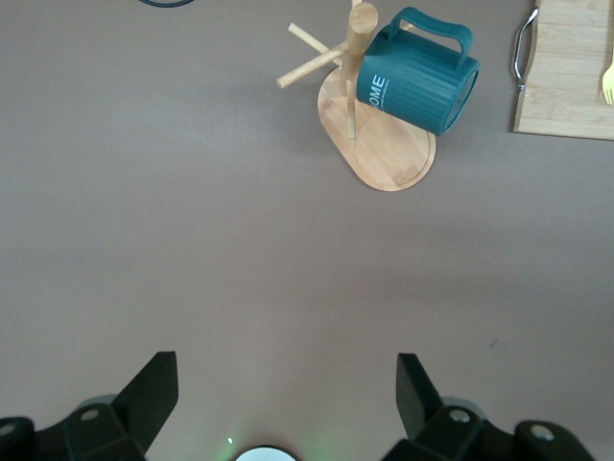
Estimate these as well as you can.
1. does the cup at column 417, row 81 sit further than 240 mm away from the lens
yep
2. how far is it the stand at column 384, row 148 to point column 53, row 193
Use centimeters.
57.3 cm
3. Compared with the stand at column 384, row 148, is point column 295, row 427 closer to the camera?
nope
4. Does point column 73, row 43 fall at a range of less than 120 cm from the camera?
yep
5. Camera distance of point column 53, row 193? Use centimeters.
The camera is 64.3 cm from point column 53, row 193.
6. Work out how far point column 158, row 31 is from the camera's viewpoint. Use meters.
0.590 m, roughly.
